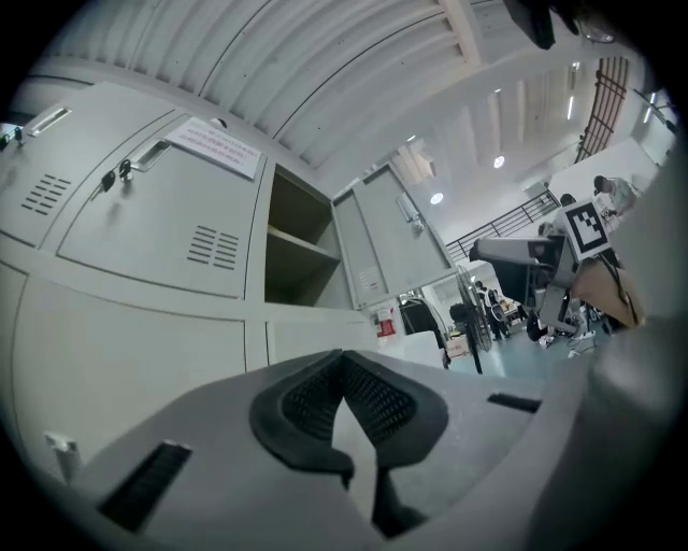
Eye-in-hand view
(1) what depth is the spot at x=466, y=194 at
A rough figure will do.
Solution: 4513mm
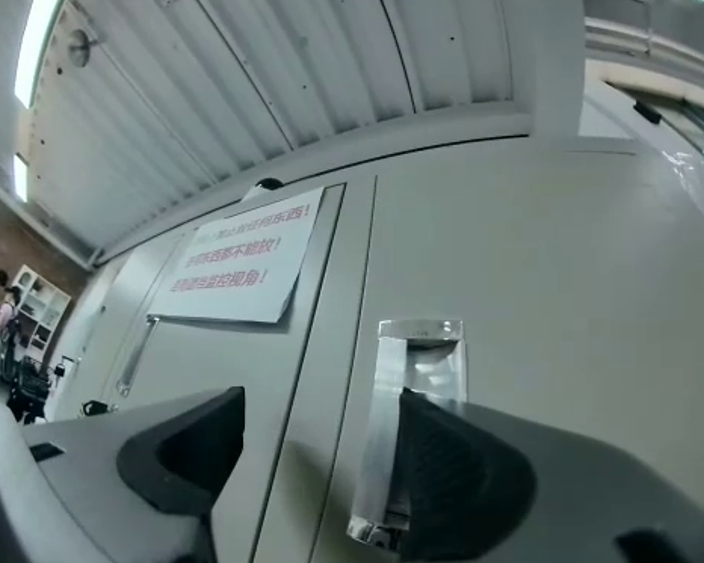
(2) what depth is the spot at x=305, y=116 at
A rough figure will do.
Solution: 1073mm
